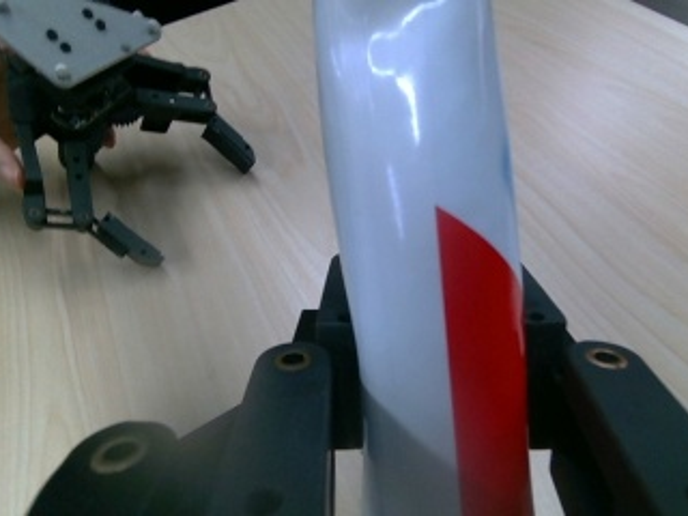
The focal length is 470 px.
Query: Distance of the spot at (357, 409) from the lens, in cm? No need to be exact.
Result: 8 cm
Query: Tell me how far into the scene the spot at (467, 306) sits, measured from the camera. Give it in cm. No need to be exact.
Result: 7 cm
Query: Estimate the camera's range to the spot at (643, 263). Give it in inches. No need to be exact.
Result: 10 in
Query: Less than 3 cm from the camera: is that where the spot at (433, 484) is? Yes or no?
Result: no
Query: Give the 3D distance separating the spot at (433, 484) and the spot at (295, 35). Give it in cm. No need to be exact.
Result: 46 cm
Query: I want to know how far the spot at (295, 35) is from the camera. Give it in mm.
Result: 456 mm
